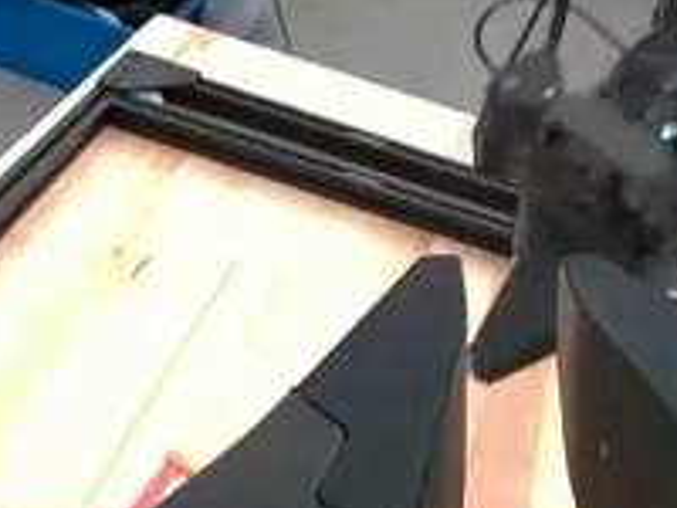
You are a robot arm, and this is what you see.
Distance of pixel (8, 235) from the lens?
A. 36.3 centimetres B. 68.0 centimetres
B
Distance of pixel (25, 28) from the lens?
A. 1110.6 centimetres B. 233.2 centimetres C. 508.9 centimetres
B
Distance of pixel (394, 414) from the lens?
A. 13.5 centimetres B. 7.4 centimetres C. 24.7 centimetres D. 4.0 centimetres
B
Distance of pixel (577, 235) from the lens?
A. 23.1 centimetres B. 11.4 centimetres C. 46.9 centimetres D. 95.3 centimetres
C
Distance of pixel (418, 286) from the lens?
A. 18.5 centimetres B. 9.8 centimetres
B
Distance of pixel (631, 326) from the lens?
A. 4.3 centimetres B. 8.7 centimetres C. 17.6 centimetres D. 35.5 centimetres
B
